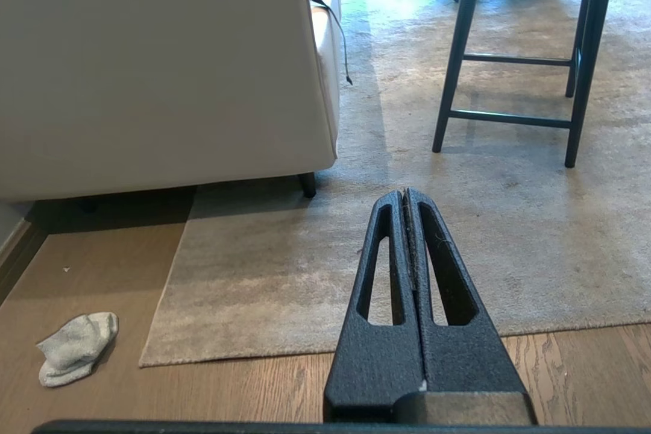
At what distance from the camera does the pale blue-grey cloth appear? 78.3 centimetres
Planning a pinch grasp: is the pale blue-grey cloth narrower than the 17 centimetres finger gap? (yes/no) Yes
